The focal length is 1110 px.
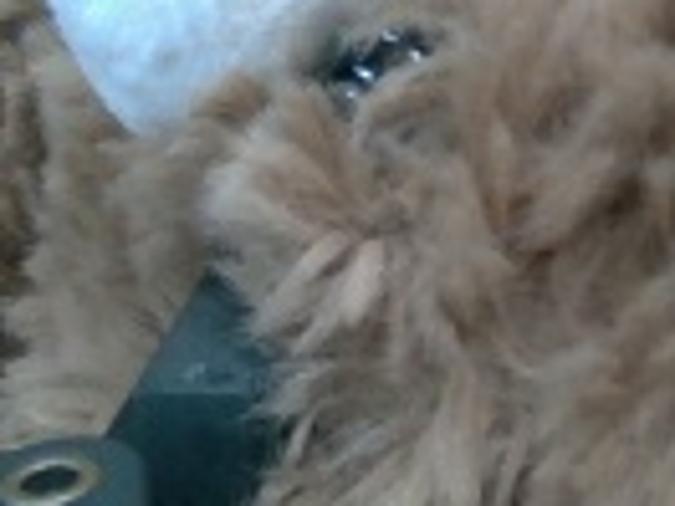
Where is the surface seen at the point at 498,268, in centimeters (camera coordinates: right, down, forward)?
(1.1, 0.1, 7.1)

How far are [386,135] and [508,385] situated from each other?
19 millimetres

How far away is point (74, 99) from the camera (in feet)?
0.346

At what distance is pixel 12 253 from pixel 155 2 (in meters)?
0.038

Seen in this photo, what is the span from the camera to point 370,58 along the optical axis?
0.079m

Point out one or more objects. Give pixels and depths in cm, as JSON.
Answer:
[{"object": "brown teddy bear", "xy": [657, 247], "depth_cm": 6.9}]

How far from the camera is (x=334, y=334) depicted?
73mm

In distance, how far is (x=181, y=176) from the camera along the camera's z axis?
0.299ft

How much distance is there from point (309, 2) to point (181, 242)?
0.88 inches

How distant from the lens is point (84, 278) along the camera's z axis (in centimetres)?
10.5

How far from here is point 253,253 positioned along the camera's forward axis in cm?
7.8

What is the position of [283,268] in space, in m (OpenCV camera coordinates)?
(-0.003, 0.001, 0.076)

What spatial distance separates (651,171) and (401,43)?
20 millimetres

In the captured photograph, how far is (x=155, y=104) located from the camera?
0.095m

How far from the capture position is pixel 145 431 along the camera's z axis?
78 millimetres
